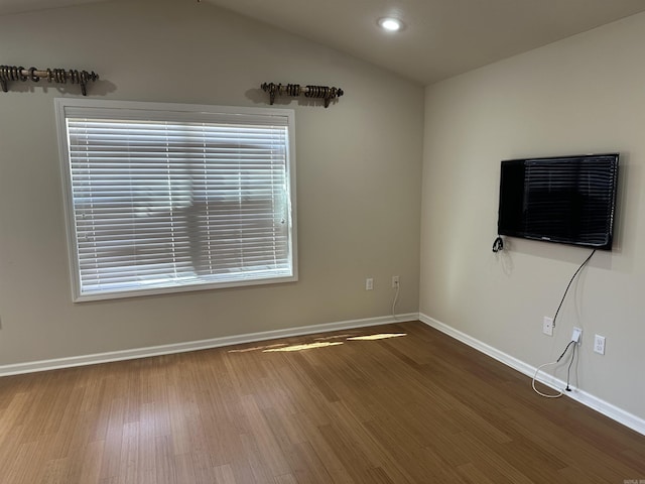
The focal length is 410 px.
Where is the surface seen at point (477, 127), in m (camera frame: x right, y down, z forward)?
(1.27, -0.94, 3.40)

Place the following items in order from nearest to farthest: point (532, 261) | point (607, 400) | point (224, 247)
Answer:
point (607, 400)
point (532, 261)
point (224, 247)

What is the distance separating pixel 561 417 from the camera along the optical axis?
8.17ft

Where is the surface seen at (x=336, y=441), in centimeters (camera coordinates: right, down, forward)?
(7, 110, 229)

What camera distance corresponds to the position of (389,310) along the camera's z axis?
165 inches

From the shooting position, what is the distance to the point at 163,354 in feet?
11.3

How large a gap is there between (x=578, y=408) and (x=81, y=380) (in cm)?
338

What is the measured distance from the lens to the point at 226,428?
2.42 metres

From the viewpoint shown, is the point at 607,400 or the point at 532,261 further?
the point at 532,261

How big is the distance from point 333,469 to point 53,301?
8.10 ft

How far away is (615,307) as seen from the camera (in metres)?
2.44

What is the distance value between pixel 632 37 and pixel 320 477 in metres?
2.83

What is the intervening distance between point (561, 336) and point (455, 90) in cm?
218

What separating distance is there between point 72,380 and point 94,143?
5.77ft

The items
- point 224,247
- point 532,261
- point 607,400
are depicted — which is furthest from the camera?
point 224,247

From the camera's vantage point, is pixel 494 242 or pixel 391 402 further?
pixel 494 242

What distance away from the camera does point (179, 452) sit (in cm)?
220

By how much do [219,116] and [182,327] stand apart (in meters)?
1.78

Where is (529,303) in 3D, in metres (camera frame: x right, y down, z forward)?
(1.51, 0.44, 3.02)

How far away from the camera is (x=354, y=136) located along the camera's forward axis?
3824 mm

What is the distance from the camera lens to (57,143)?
303cm

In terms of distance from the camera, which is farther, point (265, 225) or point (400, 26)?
point (265, 225)

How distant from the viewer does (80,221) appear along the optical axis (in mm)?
3162
